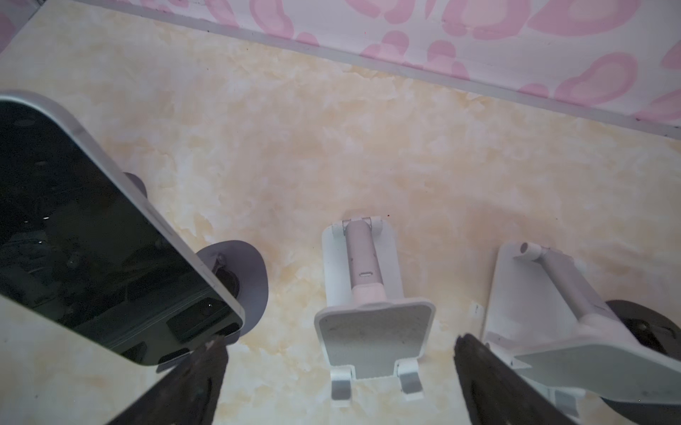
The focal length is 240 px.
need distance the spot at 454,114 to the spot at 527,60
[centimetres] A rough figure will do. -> ~9 cm
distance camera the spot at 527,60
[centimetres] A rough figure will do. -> ~26 cm
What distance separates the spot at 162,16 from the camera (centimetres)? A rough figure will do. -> ~34 cm
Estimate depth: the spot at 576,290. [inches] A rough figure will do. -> ~6 in
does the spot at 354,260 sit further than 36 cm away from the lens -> no
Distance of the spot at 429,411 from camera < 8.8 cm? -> no
